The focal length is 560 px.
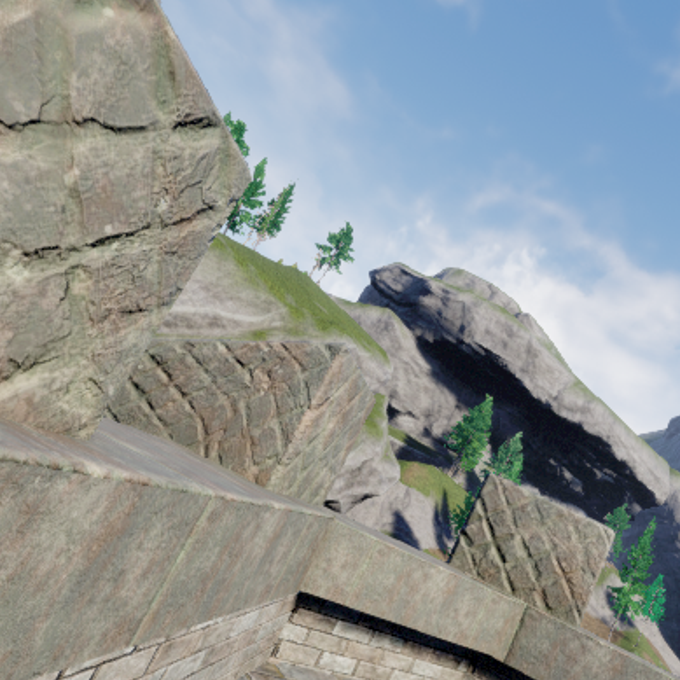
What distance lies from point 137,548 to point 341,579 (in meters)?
2.47

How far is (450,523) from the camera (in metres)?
65.8

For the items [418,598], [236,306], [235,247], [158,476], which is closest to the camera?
[158,476]

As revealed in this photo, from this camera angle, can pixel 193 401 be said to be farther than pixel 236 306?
No

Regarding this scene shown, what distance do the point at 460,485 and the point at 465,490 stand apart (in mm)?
3832

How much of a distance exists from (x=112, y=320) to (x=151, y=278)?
160mm

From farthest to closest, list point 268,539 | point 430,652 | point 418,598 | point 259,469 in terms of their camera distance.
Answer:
1. point 430,652
2. point 418,598
3. point 259,469
4. point 268,539

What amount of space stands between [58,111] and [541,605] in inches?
210

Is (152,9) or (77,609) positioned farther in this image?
(77,609)

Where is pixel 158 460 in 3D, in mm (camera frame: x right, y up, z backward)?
(-632, -441, -2070)

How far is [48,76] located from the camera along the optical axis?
1.21 m

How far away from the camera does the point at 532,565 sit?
16.6ft

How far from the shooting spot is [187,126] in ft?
5.19

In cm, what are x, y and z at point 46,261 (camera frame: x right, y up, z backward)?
(-64, 16, -136)

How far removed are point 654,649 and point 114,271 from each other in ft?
280

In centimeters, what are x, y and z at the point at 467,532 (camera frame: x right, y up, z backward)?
(128, -192, -528)

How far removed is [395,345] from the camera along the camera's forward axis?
79.7 m

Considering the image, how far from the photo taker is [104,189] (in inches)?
56.0

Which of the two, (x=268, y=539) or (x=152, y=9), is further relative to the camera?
(x=268, y=539)

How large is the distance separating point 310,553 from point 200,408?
3.72 feet

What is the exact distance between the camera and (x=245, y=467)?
331cm

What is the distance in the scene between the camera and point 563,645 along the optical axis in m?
4.45

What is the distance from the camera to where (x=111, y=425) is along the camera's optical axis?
2521 mm
